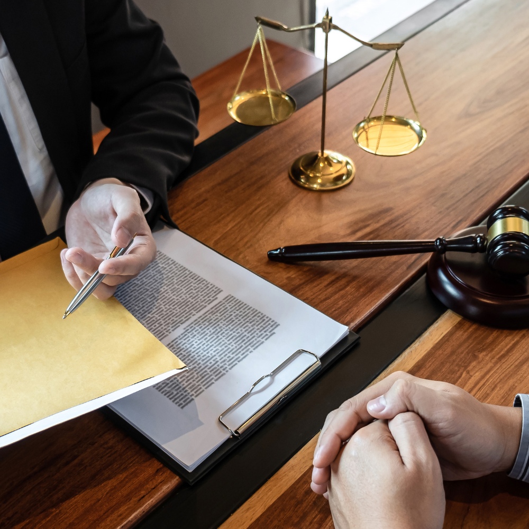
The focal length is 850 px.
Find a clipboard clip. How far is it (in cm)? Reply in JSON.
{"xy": [275, 397], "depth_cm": 79.4}
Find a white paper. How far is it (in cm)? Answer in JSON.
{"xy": [214, 343], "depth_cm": 84.8}
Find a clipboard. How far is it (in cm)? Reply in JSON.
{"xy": [252, 421], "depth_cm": 77.9}
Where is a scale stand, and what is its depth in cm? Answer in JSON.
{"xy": [364, 133], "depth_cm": 103.1}
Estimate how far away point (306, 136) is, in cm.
115.2
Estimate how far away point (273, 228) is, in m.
1.001
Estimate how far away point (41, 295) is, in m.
0.869
